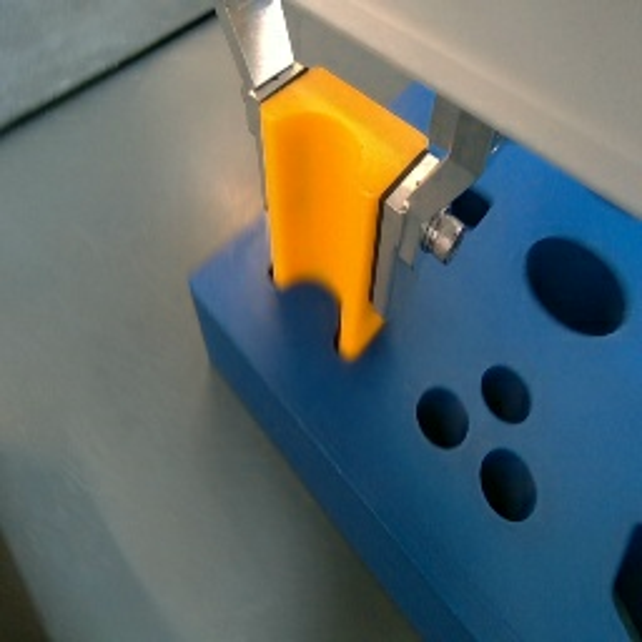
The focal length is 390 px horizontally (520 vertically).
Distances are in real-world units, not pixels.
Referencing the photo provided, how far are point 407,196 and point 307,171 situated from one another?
42 millimetres

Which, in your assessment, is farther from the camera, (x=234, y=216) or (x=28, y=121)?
(x=28, y=121)

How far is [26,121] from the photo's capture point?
11.86 inches

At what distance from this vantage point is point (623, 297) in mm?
163

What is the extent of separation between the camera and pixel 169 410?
7.62 inches

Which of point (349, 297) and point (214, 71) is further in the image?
point (214, 71)

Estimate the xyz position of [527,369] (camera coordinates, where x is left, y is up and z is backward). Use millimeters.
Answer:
(-80, -14, -146)

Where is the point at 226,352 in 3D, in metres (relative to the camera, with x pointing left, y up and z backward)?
(0.038, -0.010, -0.171)

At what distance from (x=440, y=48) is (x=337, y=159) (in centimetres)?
5.9

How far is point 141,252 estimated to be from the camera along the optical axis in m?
0.240

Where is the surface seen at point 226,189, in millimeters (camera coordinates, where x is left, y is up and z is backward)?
(59, 67, -266)

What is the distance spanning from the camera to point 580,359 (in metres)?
0.147

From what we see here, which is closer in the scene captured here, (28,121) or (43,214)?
(43,214)

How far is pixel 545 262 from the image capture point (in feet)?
0.613

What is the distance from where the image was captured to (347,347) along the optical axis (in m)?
0.148

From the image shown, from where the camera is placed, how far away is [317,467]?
0.488ft

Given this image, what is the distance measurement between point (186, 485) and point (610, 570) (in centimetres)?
15.8

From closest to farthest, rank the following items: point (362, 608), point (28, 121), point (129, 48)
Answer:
point (362, 608), point (28, 121), point (129, 48)

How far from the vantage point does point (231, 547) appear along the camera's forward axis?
0.165m

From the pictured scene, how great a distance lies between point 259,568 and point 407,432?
7.7 cm

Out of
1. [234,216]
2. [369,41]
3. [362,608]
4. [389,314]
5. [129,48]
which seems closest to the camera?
[369,41]

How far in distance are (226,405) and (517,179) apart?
0.169 metres

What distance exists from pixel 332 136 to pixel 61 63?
0.301 meters
